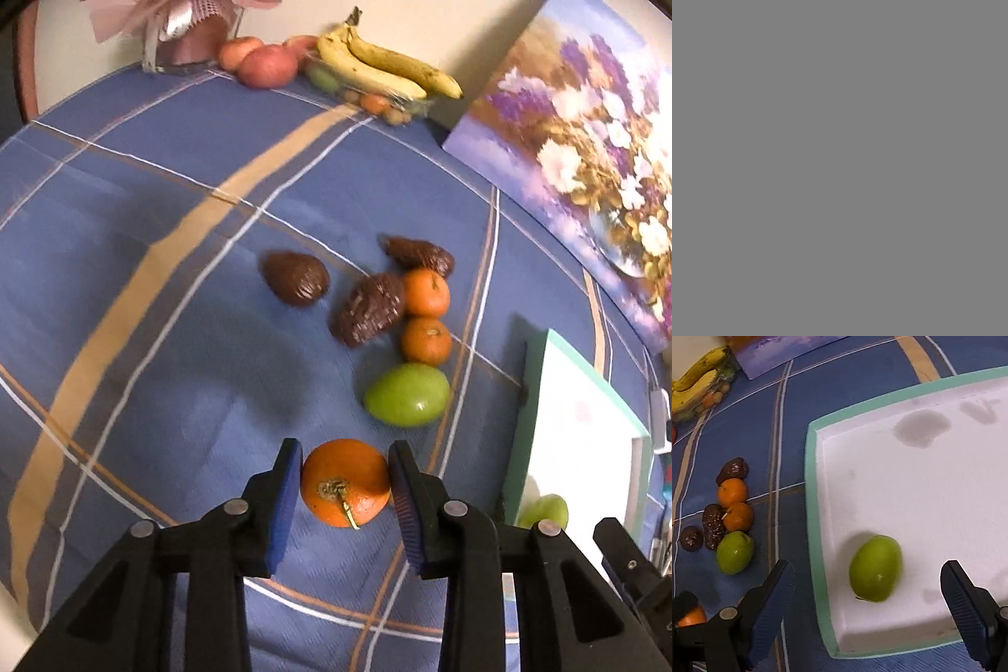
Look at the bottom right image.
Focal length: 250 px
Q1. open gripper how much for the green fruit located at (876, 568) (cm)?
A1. Approximately 3.7 centimeters.

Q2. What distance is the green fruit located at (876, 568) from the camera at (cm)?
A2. Approximately 16.7 centimeters.

